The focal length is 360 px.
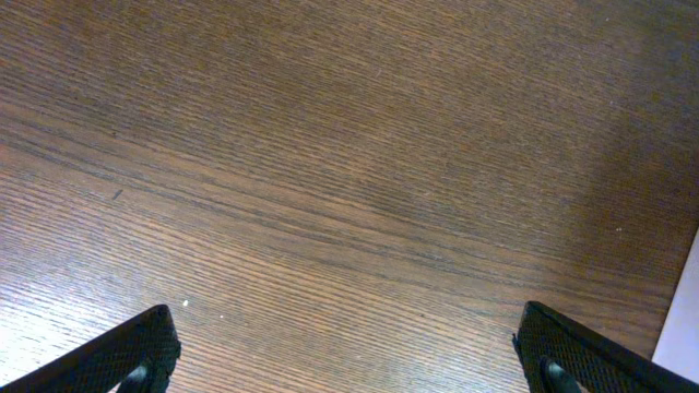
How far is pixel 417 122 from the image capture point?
0.551 ft

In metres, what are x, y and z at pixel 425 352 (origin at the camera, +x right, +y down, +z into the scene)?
(0.035, 0.074, 0.169)

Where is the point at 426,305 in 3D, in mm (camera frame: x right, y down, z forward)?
(36, 51, 169)

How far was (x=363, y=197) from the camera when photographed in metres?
0.167

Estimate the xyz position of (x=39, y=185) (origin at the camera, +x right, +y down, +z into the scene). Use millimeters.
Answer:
(-143, -6, 161)

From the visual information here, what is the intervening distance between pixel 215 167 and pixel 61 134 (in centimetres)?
7.2

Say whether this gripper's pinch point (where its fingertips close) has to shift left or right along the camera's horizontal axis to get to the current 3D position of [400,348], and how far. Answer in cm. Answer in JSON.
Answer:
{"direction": "right", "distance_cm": 2.4}

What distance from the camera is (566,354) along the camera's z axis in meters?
0.075

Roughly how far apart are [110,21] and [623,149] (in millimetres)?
251

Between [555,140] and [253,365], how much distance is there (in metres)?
0.180

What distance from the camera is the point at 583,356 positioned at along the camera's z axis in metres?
0.070

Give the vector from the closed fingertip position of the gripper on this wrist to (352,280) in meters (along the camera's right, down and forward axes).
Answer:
(0.001, 0.005, 0.072)

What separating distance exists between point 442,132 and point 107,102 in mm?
157

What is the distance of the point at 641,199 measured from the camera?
17.3 cm

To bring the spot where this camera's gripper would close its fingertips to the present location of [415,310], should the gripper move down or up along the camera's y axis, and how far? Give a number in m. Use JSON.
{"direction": "down", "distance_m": 0.020}

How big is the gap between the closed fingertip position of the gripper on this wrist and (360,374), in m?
0.089

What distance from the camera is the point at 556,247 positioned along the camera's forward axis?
171 mm

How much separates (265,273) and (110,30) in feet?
0.437

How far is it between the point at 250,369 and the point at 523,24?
0.210 metres

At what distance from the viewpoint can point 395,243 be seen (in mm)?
168

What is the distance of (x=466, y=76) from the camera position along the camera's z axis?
0.553 ft

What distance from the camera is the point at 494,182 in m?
0.170
